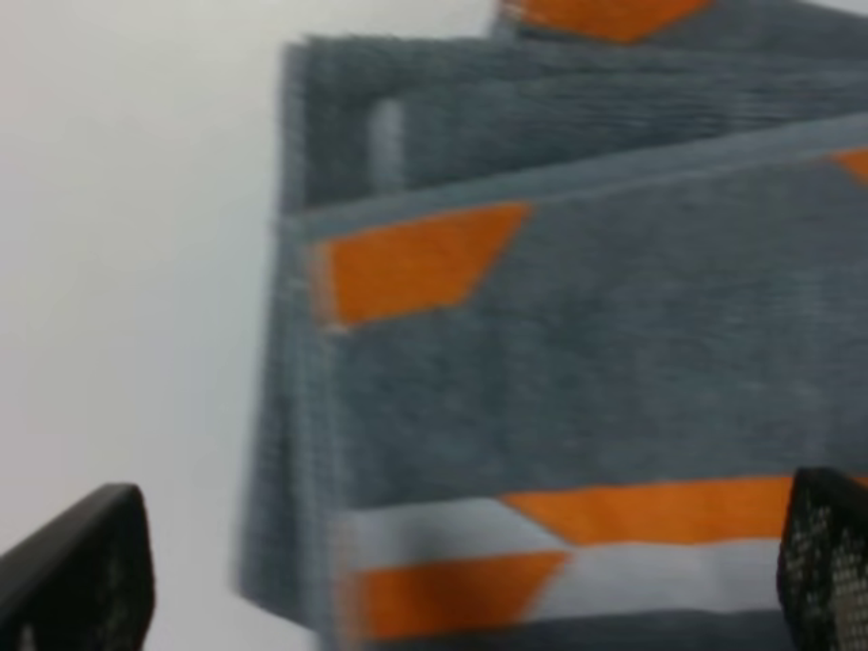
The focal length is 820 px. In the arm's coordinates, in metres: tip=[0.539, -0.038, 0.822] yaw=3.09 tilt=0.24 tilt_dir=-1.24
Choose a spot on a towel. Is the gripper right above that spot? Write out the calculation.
Towel: at (571, 341)
Spot straight below the gripper: (481, 393)
Offset right in the picture ≈ 0.022 m
Offset up in the picture ≈ 0.014 m
Picture right, in the arm's axes = (cos(yaw), sin(yaw)) = (cos(3.09), sin(3.09)) = (-0.999, 0.052)
Picture up, in the arm's axes = (-sin(yaw), cos(yaw)) = (-0.052, -0.999)
Move = offset right × picture right + offset up × picture up = 0.022 × (-0.999, 0.052) + 0.014 × (-0.052, -0.999) = (-0.023, -0.013) m
Target = tip + move = (0.539, -0.038) + (-0.023, -0.013) = (0.516, -0.051) m
Length of the move = √((-0.023)² + (-0.013)²) = 0.026 m
Lined up (within 0.02 m)? 0.026 ≥ 0.02, so no
